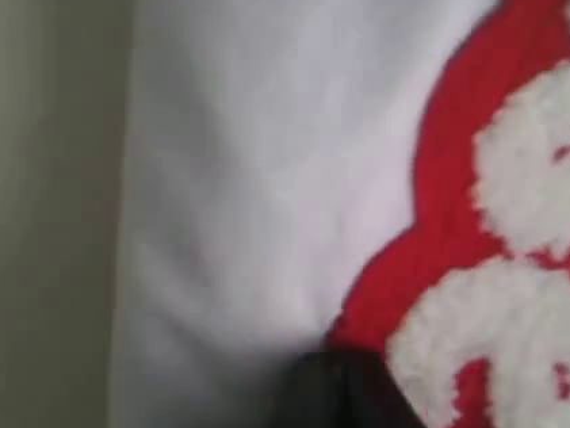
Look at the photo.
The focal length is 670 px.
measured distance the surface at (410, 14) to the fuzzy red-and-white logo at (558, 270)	5.2 centimetres
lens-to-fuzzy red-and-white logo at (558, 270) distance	11.7 centimetres
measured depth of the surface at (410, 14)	10.3 centimetres
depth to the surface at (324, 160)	10.6 centimetres
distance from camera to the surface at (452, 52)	10.7 centimetres
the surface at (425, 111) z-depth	10.8 centimetres
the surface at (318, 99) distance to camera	10.3 centimetres
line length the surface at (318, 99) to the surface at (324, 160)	1.0 centimetres
